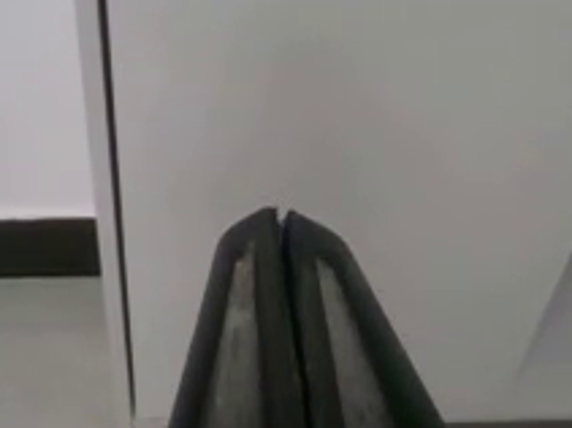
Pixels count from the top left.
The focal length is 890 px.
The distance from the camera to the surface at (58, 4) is 688 mm.
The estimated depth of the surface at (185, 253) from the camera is 486 mm.
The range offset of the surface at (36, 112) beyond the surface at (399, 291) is 233 mm.
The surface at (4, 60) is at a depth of 723 mm.
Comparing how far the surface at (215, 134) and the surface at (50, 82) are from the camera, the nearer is the surface at (215, 134).
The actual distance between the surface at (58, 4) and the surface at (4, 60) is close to 76 mm.
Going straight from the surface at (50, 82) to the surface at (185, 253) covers 322 mm.
